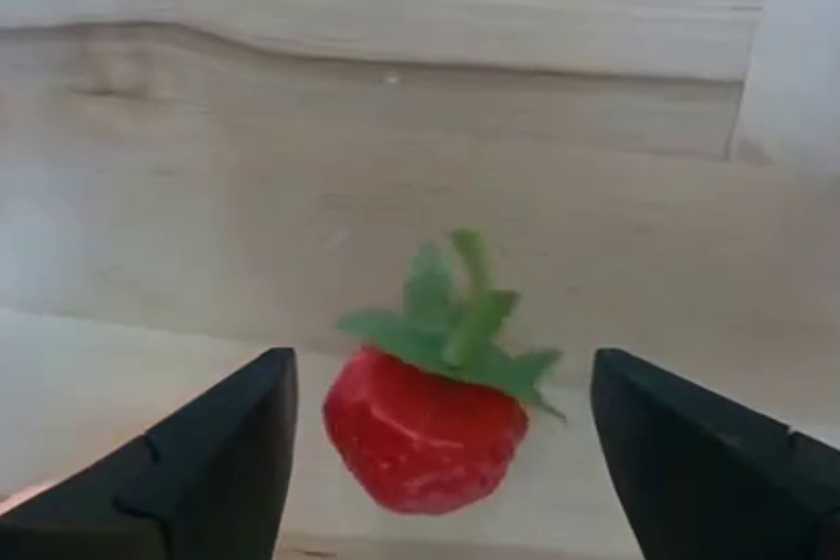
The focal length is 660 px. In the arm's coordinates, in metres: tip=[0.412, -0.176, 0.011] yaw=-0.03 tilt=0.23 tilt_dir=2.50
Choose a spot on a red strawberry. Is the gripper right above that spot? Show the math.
Red strawberry: pixel (424, 434)
Going straight down, the gripper lands at: (470, 350)
Error right in the image ≈ -0.007 m
Error up in the image ≈ -0.009 m
Image right, in the arm's axes = (cos(yaw), sin(yaw)) = (cos(-0.03), sin(-0.03)) = (1.000, -0.030)
Image up, in the arm's axes = (-sin(yaw), cos(yaw)) = (0.030, 1.000)
Move = error right * image right + error up * image up = -0.007 * (1.000, -0.030) + (-0.009) * (0.030, 1.000) = (-0.007, -0.009) m
Goal = tip + move = (0.412, -0.176) + (-0.007, -0.009) = (0.405, -0.185) m
Length of the move = sqrt((-0.007)^2 + (-0.009)^2) = 0.011 m
Lined up (within 0.02 m)? 0.011 < 0.02, so yes
